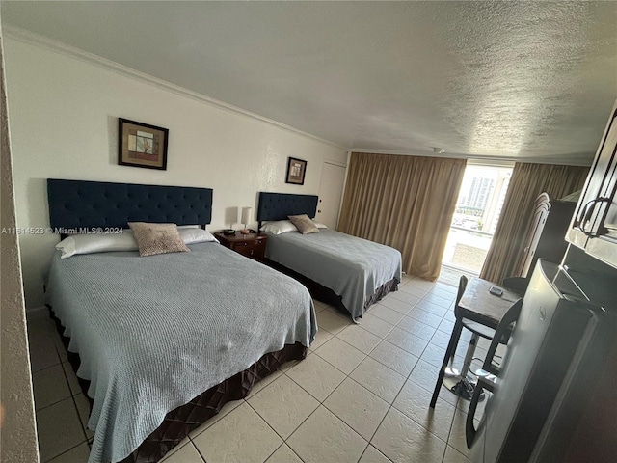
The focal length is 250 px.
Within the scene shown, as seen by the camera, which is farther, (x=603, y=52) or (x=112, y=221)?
(x=112, y=221)

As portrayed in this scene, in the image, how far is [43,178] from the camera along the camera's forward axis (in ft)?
6.98

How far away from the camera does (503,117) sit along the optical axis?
2.20m

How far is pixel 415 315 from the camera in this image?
3318 millimetres

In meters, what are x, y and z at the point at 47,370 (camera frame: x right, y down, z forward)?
(-1.85, 0.99, 1.79)

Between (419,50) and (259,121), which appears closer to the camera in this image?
(419,50)

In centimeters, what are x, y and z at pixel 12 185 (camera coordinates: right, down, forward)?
(-47, -7, 40)

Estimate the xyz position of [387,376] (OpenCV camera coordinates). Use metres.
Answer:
(0.68, 1.25, 2.19)

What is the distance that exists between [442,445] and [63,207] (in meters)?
3.47

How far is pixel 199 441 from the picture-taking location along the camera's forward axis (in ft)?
4.93

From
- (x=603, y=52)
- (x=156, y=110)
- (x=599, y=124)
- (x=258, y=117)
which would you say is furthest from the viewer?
(x=258, y=117)

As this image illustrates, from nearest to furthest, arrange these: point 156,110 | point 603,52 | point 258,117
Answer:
point 603,52
point 156,110
point 258,117

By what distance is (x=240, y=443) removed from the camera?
1.52 metres

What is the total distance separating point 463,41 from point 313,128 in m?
2.65

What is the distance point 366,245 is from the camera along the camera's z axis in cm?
385

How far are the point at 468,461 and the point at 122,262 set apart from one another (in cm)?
260

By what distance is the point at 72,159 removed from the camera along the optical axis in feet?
7.30

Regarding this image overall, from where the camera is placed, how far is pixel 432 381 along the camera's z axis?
2203mm

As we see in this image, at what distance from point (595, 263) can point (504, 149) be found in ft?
9.08

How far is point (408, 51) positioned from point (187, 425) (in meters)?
2.49

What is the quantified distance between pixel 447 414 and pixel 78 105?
389 centimetres

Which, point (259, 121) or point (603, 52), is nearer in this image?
point (603, 52)

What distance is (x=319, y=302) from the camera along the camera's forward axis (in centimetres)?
336
